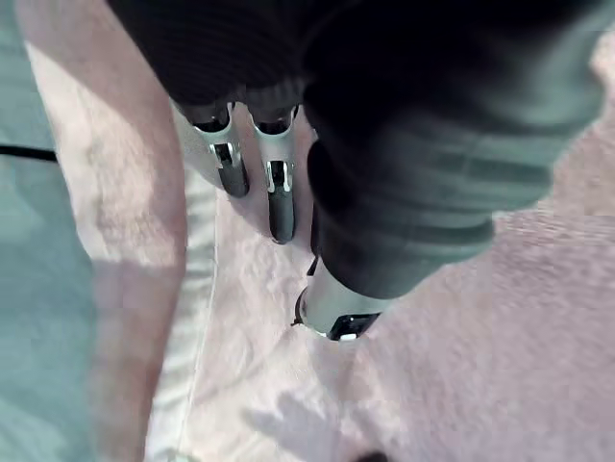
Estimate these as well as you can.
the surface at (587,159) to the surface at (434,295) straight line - 9 cm.
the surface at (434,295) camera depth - 15 cm.
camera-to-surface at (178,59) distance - 7 cm.
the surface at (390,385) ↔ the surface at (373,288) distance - 11 cm.
